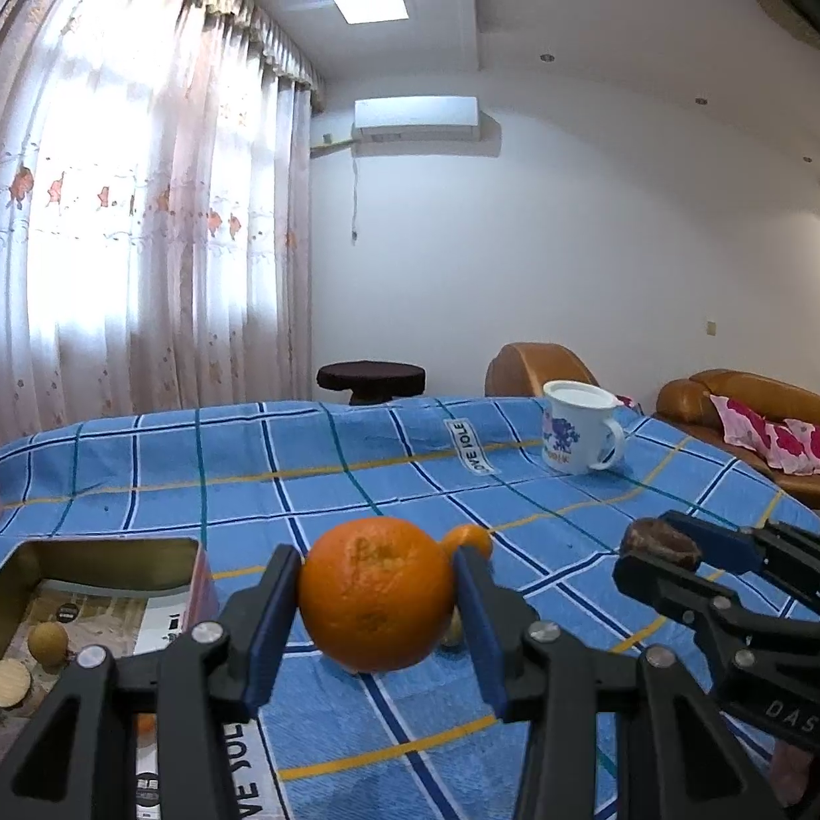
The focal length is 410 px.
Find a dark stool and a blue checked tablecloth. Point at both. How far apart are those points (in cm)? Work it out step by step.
Dark stool: at (371, 380), depth ≈ 209.6 cm
Blue checked tablecloth: at (321, 463), depth ≈ 44.1 cm
Offset across the image ≈ 38.9 cm
Depth offset = 209.6 - 44.1 = 165.5 cm
Straight-line distance = √(offset across the image² + depth offset²) = √(38.9² + 165.5²) = 170.0 cm
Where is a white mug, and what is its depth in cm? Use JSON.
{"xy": [576, 426], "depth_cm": 43.3}
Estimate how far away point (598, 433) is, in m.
0.429
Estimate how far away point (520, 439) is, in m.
0.517
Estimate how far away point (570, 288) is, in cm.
221.7
